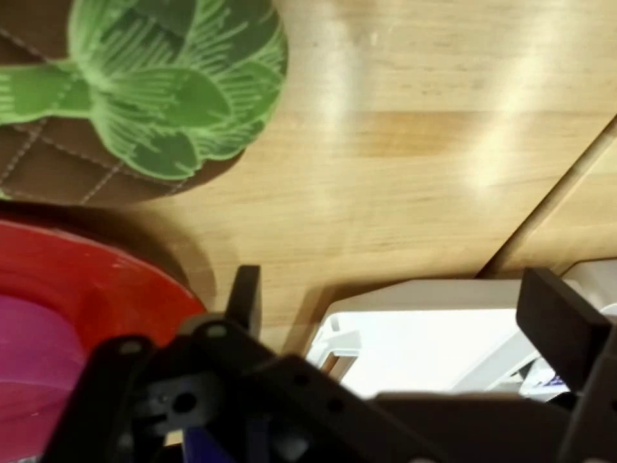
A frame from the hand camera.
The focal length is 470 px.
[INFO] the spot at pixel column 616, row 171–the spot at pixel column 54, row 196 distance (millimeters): 294
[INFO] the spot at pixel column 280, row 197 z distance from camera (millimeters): 217
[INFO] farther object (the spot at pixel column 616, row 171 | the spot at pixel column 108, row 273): spot at pixel column 616, row 171
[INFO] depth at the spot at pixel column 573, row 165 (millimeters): 267
